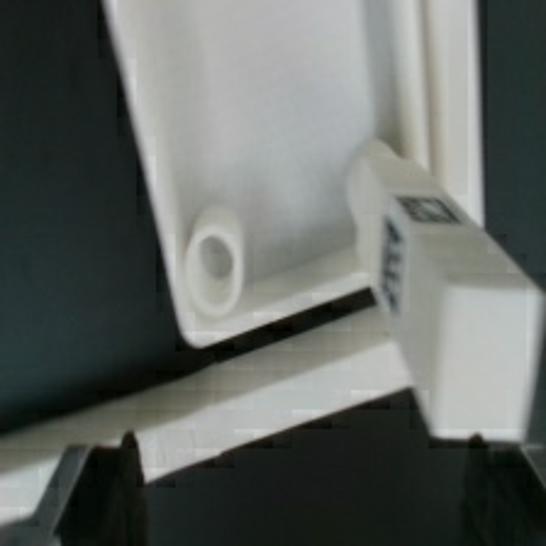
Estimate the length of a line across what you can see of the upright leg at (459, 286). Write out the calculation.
Real size ≈ 5.4 cm
Edge pixels: (385, 316), (514, 264)
Size in the image = sqrt((514 - 385)^2 + (316 - 264)^2) = 139 px
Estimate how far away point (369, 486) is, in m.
0.296
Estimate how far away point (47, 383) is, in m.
0.265
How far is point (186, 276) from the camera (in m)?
0.228
